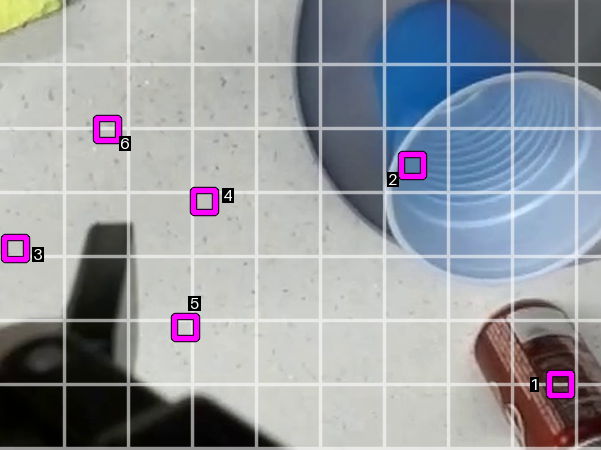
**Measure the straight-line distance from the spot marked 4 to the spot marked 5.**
0.08 meters.

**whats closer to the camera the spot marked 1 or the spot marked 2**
The spot marked 2.

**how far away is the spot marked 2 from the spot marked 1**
0.18 meters.

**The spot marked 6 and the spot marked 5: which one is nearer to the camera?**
The spot marked 6.

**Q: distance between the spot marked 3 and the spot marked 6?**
0.08 meters.

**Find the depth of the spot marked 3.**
0.49 meters.

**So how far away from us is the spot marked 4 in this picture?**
0.49 meters.

